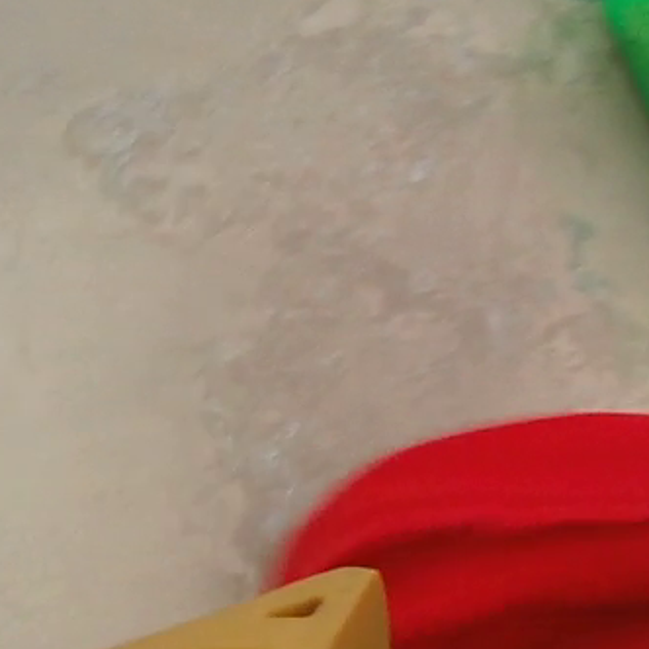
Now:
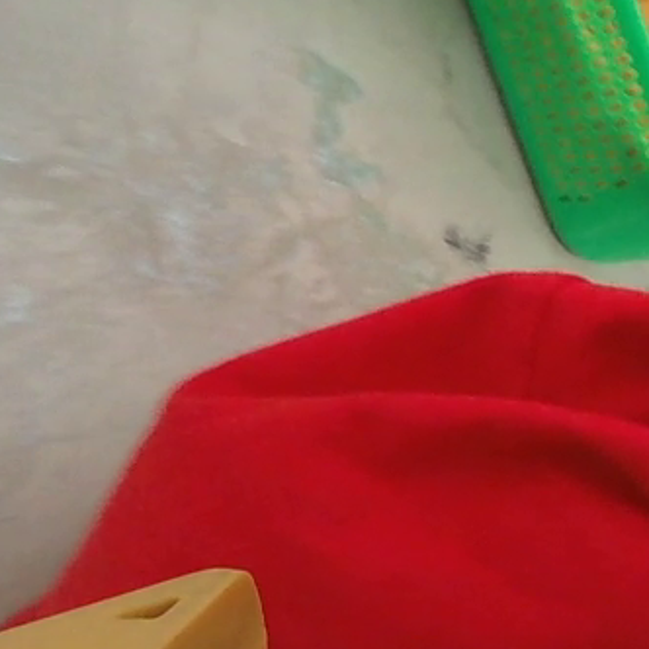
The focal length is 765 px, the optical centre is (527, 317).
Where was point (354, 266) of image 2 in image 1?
[594, 343]
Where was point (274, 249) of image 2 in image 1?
[546, 334]
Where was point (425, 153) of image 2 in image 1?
[641, 268]
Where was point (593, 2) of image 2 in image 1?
out of view
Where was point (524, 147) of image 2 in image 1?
out of view
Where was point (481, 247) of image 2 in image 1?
out of view
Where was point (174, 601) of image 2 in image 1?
on the gripper
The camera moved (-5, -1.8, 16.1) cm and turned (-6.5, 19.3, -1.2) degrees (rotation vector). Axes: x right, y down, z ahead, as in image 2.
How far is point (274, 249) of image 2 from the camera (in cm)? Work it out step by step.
In image 1: (546, 334)
Lens distortion: small
With the camera's turn undone = (546, 334) rotated by (6.5, -19.3, 1.2) degrees = (280, 242)
Disparity in y = 242 - 249 = -7 px, too small to triangulate
Depth by eye: about 26.7 cm
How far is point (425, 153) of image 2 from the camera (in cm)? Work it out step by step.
In image 1: (641, 268)
Lens distortion: small
With the camera's turn undone = (641, 268) rotated by (6.5, -19.3, 1.2) degrees = (382, 178)
Disparity in x = 382 - 425 = -43 px
Pixels from centre = 382 - 527 = -145 px
Depth = (focal length * move right - pixels from centre * move ahead) / disparity = (765 * (-5) - (-145) * 16.1) / (-43) = (-3825 - (-2334.5)) / (-43) = -1490.5 / (-43) = 34.7 cm
